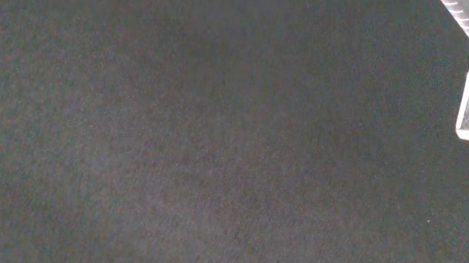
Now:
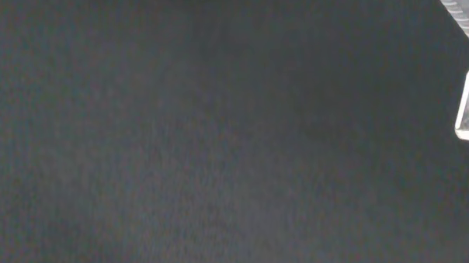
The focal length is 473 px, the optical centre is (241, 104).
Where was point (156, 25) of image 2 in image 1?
out of view
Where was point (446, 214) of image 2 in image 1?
out of view
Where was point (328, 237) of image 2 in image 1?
[330, 193]
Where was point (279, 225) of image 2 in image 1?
[271, 180]
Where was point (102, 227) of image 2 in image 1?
[44, 189]
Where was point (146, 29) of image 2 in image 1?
out of view
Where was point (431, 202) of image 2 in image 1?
[454, 149]
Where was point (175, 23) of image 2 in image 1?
out of view
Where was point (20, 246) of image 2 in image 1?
out of view
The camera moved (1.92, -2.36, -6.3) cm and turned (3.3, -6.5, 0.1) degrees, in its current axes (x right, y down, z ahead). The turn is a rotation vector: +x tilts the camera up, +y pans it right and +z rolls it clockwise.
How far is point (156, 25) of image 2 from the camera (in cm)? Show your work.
Same point in image 1: out of view, so can't triangulate
Estimated depth ≈ 33.6 cm
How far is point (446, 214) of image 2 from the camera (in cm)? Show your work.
Same point in image 1: out of view, so can't triangulate
Estimated depth ≈ 28.6 cm
